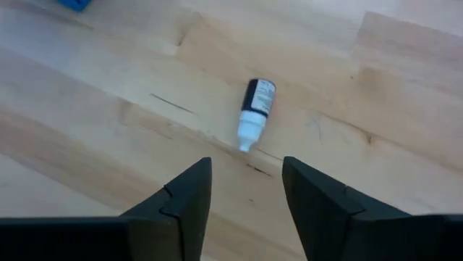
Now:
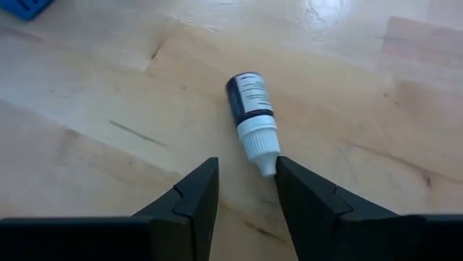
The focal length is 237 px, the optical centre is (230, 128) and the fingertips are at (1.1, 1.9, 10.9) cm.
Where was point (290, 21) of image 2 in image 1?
[285, 14]
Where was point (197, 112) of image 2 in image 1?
[214, 89]
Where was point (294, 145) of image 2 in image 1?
[281, 114]
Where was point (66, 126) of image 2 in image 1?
[121, 97]
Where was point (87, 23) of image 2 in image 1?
[125, 15]
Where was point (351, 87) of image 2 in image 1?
[327, 71]
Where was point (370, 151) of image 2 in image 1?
[333, 119]
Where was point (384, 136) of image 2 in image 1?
[345, 109]
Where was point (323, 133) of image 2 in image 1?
[302, 105]
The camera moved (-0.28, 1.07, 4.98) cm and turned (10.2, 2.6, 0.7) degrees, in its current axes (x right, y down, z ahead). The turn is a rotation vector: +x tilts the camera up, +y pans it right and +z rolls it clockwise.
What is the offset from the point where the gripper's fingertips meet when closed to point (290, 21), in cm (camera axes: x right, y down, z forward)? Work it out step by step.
Same point in image 1: (285, 14)
Lens distortion: small
Without the rotation = (285, 14) rotated by (-10.2, -2.6, -0.7) degrees = (270, 63)
Parallax in y = 63 - 21 = 42 px
Pixels from centre = 63 - 128 = -65 px
Depth = (focal length · move down - pixels from centre · move ahead) / parallax = (237 · 1.07 - (-65) · 4.98) / 42 = (253.59 - (-323.7)) / 42 = 577.29 / 42 = 13.7 cm
Right of the camera = (x - centre x) · depth / focal length = (290 - 230) · 13.7 / 237 = 3.5 cm
Down from the camera = (y - centre y) · depth / focal length = (21 - 128) · 13.7 / 237 = -6.2 cm
Offset = (right, down, depth) - fingertips = (3.5, -6.2, 13.7) - (1.1, 1.9, 10.9) = (2.4, -8.1, 2.8) cm
Between the fingers? no
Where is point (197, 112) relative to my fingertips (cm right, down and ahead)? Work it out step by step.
Same point in image 1: (214, 89)
Lens distortion: small
Without the rotation = (214, 89) rotated by (-10.2, -2.6, -0.7) degrees = (203, 132)
Parallax in y = 132 - 112 = 20 px
Pixels from centre = 132 - 128 = 4 px
Depth = (focal length · move down - pixels from centre · move ahead) / parallax = (237 · 1.07 - 4 · 4.98) / 20 = (253.59 - 19.92) / 20 = 233.67 / 20 = 11.7 cm
Right of the camera = (x - centre x) · depth / focal length = (197 - 230) · 11.7 / 237 = -1.6 cm
Down from the camera = (y - centre y) · depth / focal length = (112 - 128) · 11.7 / 237 = -0.8 cm
Offset = (right, down, depth) - fingertips = (-1.6, -0.8, 11.7) - (1.1, 1.9, 10.9) = (-2.7, -2.7, 0.8) cm
Between the fingers? no
